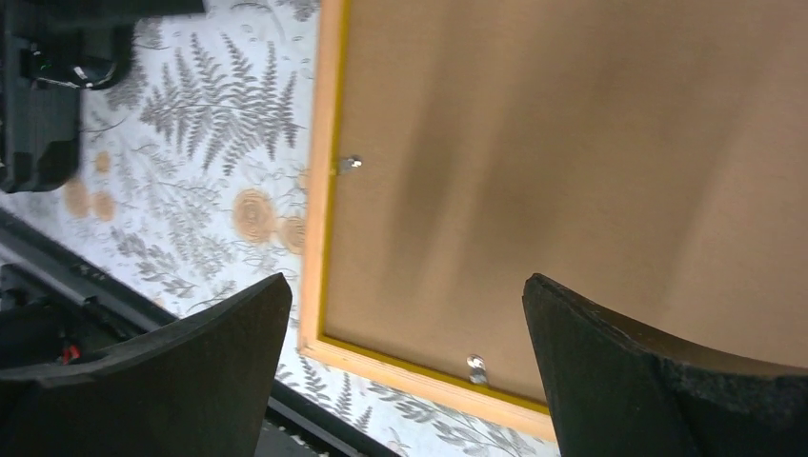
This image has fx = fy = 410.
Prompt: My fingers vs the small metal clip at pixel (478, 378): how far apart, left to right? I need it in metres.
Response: 0.042 m to the right

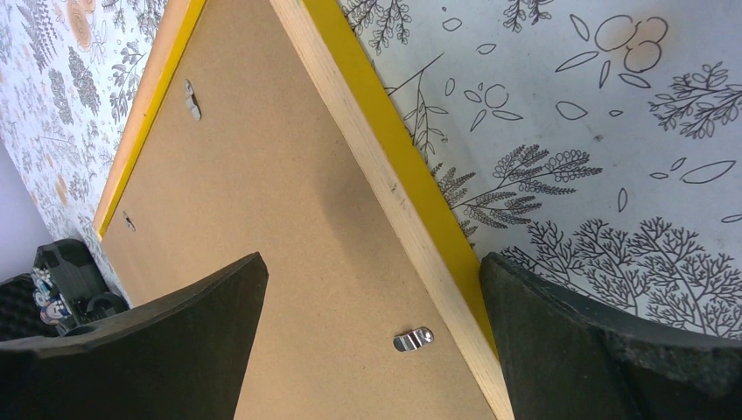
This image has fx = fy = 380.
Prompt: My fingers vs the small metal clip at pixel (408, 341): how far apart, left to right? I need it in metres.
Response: 0.016 m to the right

